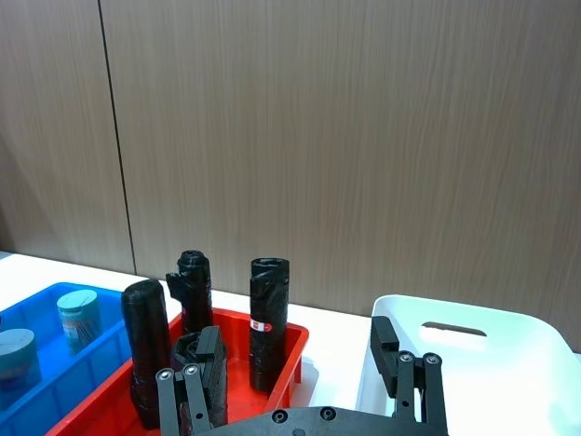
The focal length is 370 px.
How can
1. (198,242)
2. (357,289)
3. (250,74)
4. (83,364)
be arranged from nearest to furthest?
(83,364) → (250,74) → (357,289) → (198,242)

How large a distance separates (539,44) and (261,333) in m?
0.481

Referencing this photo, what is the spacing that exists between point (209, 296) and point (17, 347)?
0.702 feet

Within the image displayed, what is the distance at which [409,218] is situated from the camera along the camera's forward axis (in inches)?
21.67

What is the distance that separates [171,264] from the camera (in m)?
0.709

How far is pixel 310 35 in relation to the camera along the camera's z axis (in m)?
0.514

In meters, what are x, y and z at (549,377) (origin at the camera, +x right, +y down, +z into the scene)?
(0.276, 0.170, 0.389)

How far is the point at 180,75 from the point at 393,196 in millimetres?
389

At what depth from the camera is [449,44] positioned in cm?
46.8

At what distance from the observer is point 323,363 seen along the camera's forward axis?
20.09 inches

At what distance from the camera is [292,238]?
0.618 meters

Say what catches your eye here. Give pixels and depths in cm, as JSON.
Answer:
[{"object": "white box", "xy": [476, 341], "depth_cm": 44.0}]

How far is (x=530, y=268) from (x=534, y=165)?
148 mm

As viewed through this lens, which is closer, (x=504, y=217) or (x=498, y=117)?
(x=498, y=117)

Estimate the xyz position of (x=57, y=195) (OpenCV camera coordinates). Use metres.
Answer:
(-0.476, -0.047, 0.738)

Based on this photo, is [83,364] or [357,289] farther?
[357,289]

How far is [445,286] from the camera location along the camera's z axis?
1.856 ft

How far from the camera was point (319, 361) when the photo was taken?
0.512 metres
